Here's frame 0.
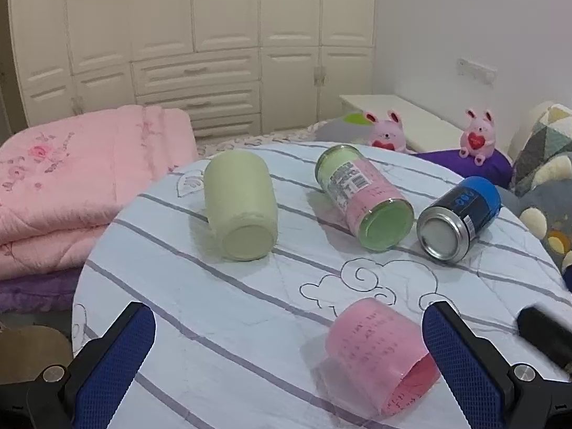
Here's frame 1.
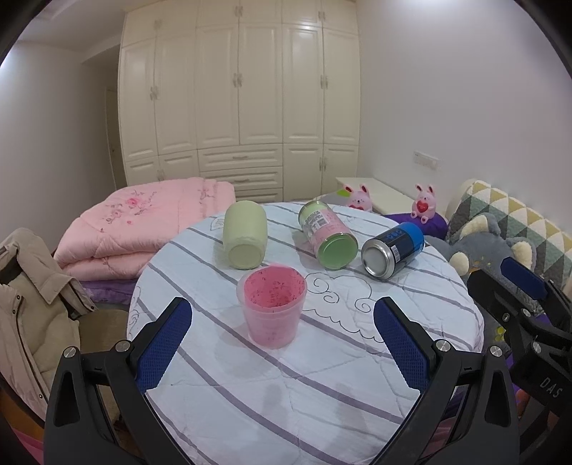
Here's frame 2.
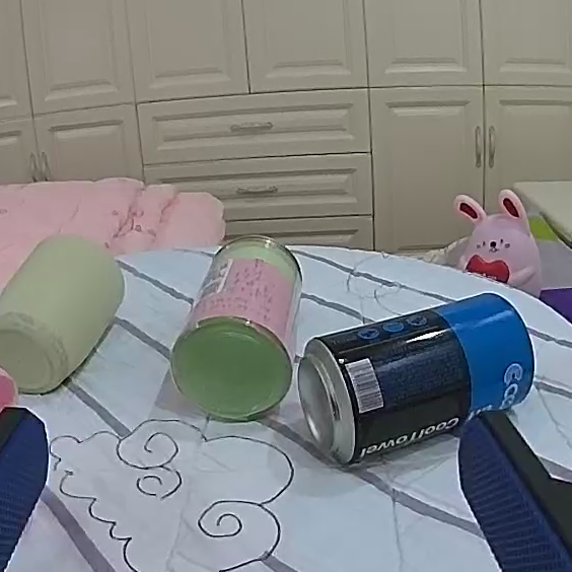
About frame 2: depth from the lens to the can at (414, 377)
0.281 m.
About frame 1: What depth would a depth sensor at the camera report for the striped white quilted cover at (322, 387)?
0.168 m.
